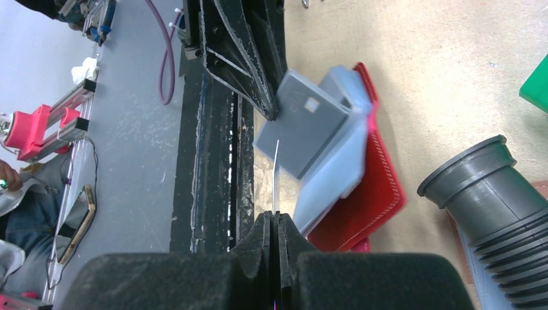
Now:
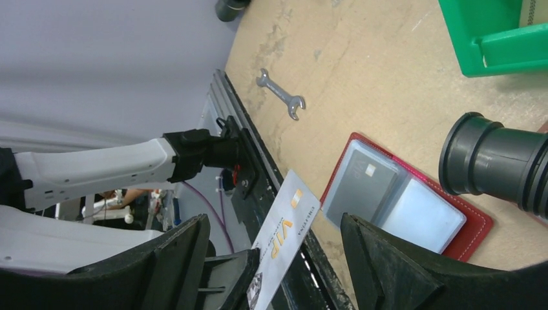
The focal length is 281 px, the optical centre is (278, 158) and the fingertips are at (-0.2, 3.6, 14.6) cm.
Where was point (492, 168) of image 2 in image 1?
[481, 204]
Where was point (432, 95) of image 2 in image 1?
[462, 83]
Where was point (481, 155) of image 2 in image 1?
[479, 187]
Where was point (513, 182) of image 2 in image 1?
[487, 227]
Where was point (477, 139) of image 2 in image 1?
[491, 171]
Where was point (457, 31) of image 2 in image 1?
out of view
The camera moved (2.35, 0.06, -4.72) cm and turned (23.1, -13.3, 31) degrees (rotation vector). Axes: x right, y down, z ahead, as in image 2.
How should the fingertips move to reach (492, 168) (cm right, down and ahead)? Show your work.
Match in image 1: (481, 204)
Lens distortion: small
With the camera's turn undone = (481, 204) rotated by (-23.1, 13.3, -31) degrees = (652, 176)
Shift in x = 652 - 492 = 160 px
Pixels from centre = 652 - 278 = 374 px
Depth = (focal length · move right - pixels from centre · move ahead) / shift = (281 · 2.35 - 374 · (-4.72)) / 160 = (660.35 - (-1765.28)) / 160 = 2425.63 / 160 = 15.2 cm
Right of the camera = (x - centre x) · depth / focal length = (492 - 278) · 15.2 / 281 = 11.6 cm
Down from the camera = (y - centre y) · depth / focal length = (168 - 158) · 15.2 / 281 = 0.5 cm
From the fingertips = (right, down, depth) - fingertips = (11.6, 0.5, 15.2) - (-0.2, 3.6, 14.6) = (11.8, -3.1, 0.6) cm
Between the fingers? no
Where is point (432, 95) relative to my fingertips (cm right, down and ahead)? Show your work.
Match in image 1: (462, 83)
Lens distortion: small
With the camera's turn undone = (462, 83) rotated by (-23.1, 13.3, -31) degrees = (500, 82)
Shift in x = 500 - 432 = 68 px
Pixels from centre = 500 - 278 = 222 px
Depth = (focal length · move right - pixels from centre · move ahead) / shift = (281 · 2.35 - 222 · (-4.72)) / 68 = (660.35 - (-1047.84)) / 68 = 1708.19 / 68 = 25.1 cm
Right of the camera = (x - centre x) · depth / focal length = (432 - 278) · 25.1 / 281 = 13.8 cm
Down from the camera = (y - centre y) · depth / focal length = (95 - 158) · 25.1 / 281 = -5.6 cm
From the fingertips = (right, down, depth) - fingertips = (13.8, -5.6, 25.1) - (-0.2, 3.6, 14.6) = (14.0, -9.2, 10.5) cm
Between the fingers? no
